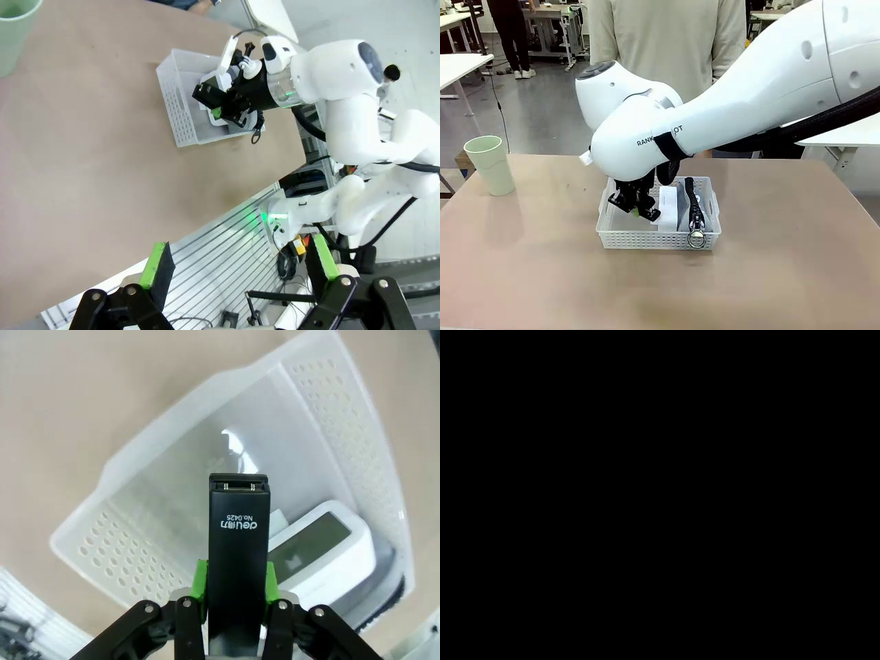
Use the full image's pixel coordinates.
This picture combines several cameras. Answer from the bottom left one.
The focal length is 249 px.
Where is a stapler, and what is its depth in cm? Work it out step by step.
Location: (238, 556)
Endpoints: (208, 564), (266, 565)
Size in pixels = √((266 − 208)² + (565 − 564)²) = 58 px
Physical size ≈ 2.6 cm
Depth = focal length × physical size / size in pixels = 249 × 2.6 / 58 = 11.2 cm
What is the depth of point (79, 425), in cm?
17.6
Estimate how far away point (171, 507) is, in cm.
21.5
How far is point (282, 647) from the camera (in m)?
0.079
